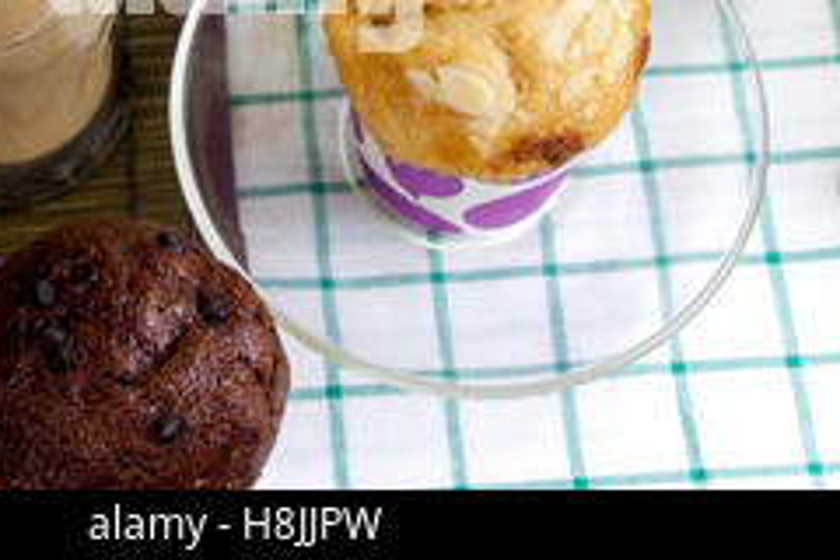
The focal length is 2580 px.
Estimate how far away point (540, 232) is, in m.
0.61
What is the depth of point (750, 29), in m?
0.63
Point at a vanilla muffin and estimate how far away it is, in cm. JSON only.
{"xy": [484, 26], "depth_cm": 56.8}
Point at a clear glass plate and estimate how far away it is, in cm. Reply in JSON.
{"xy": [435, 285], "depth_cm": 59.8}
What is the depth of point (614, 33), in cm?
57.5
